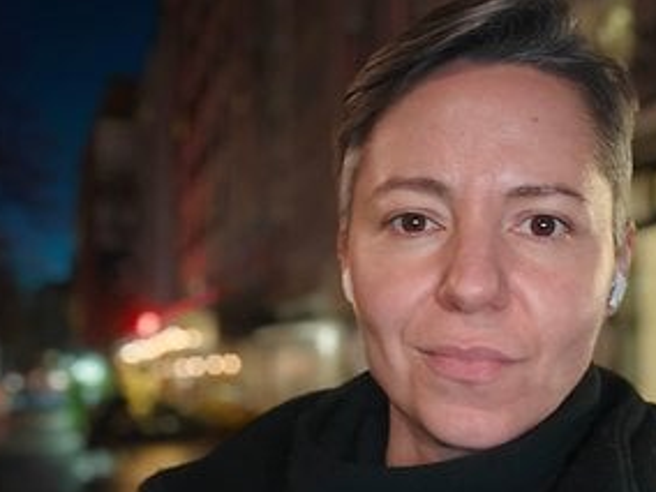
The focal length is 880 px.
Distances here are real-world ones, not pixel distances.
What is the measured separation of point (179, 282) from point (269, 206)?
21.5 m

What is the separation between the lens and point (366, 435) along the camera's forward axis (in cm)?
177

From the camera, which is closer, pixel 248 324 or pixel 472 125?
pixel 472 125

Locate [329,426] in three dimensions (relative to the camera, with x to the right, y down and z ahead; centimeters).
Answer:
(0, 37, 179)

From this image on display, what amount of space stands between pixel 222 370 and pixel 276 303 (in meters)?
7.57

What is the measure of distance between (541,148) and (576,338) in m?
0.31

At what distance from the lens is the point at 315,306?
20.0 m

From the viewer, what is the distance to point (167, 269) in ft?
164

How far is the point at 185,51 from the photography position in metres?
46.3

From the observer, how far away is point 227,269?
3317 cm

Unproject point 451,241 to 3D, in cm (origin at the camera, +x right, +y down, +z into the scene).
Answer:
(20, -1, 145)

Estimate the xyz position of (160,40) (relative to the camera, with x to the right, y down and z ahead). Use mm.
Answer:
(-9629, -11907, 55467)

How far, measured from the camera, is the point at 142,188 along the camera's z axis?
61.7m

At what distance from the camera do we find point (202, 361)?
3236 cm

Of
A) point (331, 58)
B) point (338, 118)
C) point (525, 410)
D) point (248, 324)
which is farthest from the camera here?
point (248, 324)

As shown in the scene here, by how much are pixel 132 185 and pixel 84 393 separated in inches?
1396

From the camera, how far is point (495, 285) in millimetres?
1377

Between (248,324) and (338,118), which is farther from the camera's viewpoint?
(248,324)

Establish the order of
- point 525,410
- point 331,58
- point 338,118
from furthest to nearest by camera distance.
point 331,58, point 338,118, point 525,410

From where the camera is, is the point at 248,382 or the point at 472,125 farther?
the point at 248,382

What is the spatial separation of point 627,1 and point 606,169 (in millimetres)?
8784

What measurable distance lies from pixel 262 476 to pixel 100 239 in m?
73.3

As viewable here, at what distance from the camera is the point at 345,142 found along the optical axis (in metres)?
1.70
